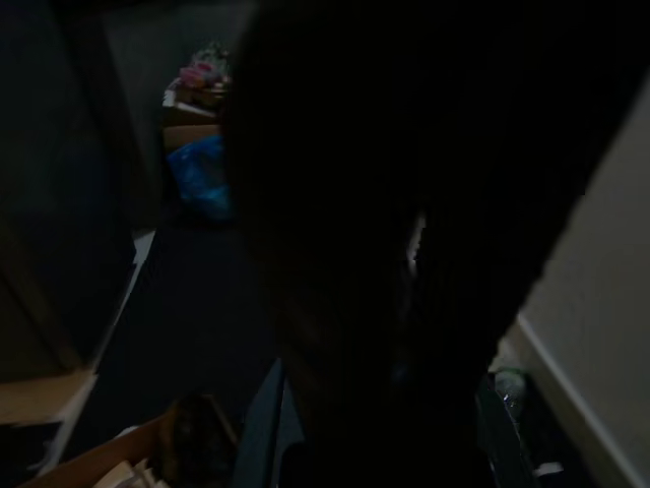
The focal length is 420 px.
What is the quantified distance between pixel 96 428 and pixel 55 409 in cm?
13.2

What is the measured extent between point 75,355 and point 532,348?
108.1cm

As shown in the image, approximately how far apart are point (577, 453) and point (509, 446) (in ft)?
3.17

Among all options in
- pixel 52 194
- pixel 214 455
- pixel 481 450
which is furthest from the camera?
pixel 52 194

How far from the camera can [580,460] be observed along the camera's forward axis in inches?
32.13

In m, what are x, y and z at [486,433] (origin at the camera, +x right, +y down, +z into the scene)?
(0.030, 0.036, 0.078)

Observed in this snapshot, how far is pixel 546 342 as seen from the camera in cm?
91.6

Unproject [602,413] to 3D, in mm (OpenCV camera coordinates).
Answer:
(517, 324, 770)

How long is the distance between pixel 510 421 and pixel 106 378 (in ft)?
3.72

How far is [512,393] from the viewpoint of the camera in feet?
2.99

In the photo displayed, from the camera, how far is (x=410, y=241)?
7.5 cm

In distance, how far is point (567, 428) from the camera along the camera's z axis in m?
0.85

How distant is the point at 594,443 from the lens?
78.0 cm

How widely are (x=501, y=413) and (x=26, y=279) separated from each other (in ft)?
3.37

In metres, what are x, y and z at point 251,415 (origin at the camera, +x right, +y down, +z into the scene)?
(-0.015, 0.035, 0.084)

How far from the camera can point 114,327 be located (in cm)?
114.5

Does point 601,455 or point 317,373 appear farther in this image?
point 601,455

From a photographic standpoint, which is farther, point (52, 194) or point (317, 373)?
point (52, 194)

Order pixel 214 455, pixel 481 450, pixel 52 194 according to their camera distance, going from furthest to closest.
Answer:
pixel 52 194
pixel 214 455
pixel 481 450

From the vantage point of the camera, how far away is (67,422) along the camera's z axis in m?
0.92

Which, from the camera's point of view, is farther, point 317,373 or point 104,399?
point 104,399

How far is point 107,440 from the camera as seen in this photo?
0.88 meters

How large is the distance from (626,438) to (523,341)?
11.32 inches
